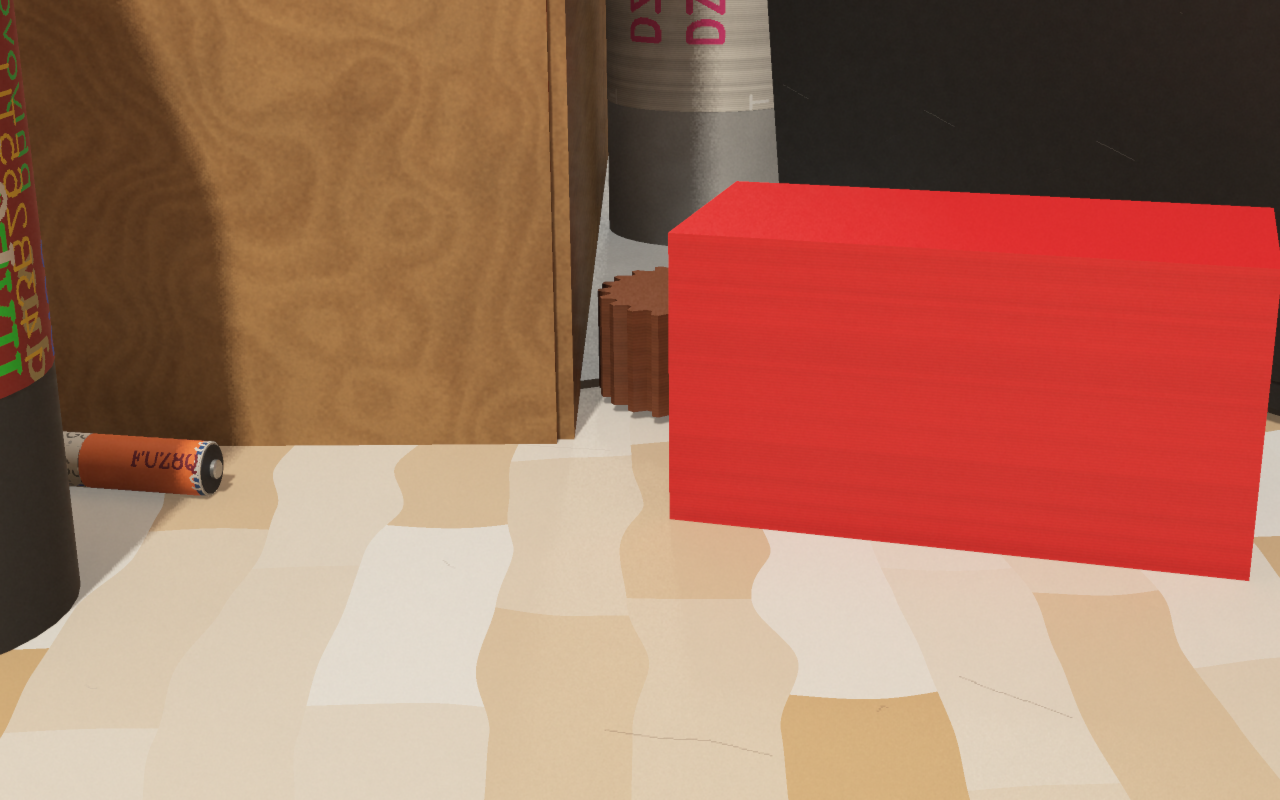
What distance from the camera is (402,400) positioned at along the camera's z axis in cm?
36.2

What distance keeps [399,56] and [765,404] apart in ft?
0.327

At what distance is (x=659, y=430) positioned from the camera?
372mm

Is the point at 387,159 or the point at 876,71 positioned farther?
the point at 876,71

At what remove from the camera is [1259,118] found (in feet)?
1.157

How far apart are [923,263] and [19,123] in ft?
0.477

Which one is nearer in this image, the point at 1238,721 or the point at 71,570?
the point at 1238,721

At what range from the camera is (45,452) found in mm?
279

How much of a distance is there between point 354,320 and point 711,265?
0.282ft

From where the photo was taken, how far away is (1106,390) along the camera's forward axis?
0.294m

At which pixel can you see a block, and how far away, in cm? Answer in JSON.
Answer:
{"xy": [975, 371], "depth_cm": 29.9}

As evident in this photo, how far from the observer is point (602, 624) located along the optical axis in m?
0.282

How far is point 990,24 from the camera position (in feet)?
1.338

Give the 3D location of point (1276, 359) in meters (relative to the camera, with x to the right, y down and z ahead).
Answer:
(0.131, -0.008, 0.365)

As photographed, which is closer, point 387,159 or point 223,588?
point 223,588

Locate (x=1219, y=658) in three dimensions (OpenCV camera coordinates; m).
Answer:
(0.088, 0.039, 0.269)

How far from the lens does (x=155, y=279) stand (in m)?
0.355

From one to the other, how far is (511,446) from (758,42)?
7.59 inches
